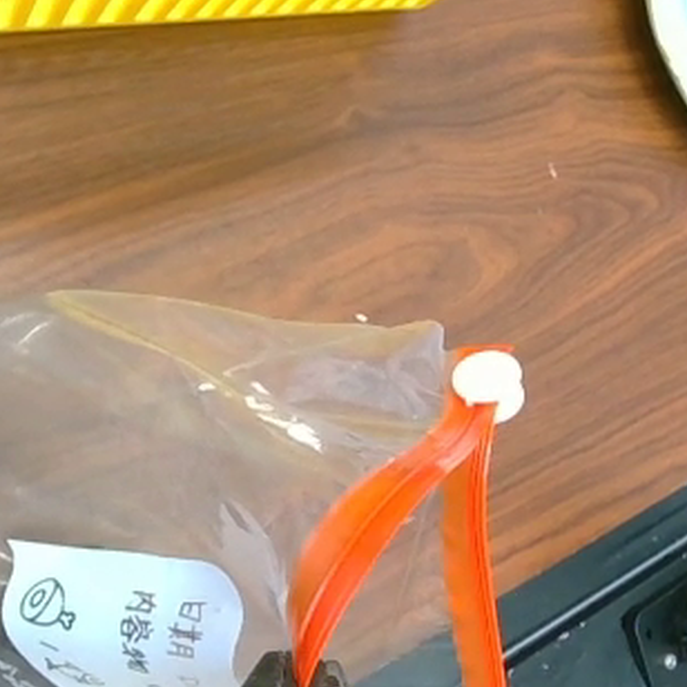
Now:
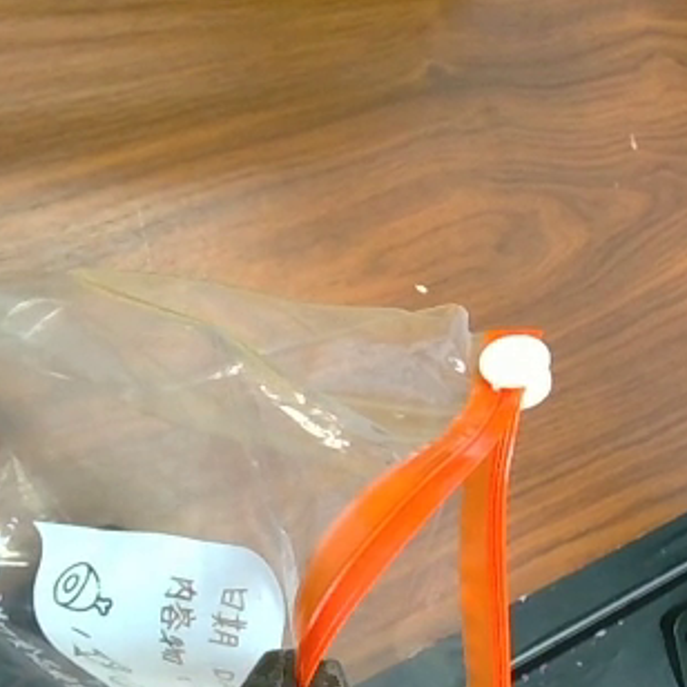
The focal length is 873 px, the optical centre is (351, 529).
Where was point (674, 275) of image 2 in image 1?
[603, 291]
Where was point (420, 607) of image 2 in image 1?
[385, 621]
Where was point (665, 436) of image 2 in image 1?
[609, 443]
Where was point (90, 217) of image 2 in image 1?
[40, 268]
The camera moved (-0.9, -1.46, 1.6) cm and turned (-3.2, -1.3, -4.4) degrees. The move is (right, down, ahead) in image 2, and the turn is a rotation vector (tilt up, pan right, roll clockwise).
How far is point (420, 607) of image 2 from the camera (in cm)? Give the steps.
In image 1: (385, 621)
Lens distortion: small
Corrected for the turn = (385, 621) rotated by (3.2, 1.3, 4.4) degrees = (399, 575)
Shift in y = 575 - 607 = -32 px
Pixels from centre = 575 - 529 = 46 px
Depth = (focal length * move down - pixels from centre * move ahead) / shift = (873 * (-1.46) - 46 * 1.6) / (-32) = (-1274.58 - 73.6) / (-32) = -1348.18 / (-32) = 42.1 cm
